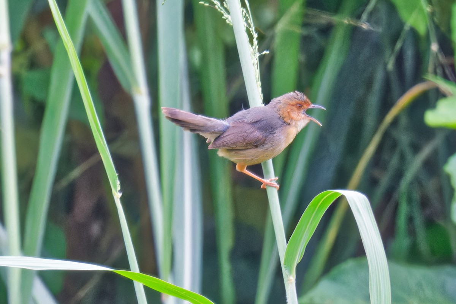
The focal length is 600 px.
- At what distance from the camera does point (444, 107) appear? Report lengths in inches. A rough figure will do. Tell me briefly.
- Relative to the camera, point (444, 107) sits at a depth of 15 inches.
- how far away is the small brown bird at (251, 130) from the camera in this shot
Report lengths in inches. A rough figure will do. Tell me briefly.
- The small brown bird at (251, 130) lies at roughly 16 inches from the camera.
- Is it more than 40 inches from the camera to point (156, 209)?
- no
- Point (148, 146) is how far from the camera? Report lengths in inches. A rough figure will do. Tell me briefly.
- Point (148, 146) has a depth from the camera of 16 inches.
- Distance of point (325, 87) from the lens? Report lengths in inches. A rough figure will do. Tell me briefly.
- The estimated depth of point (325, 87) from the camera is 17 inches.
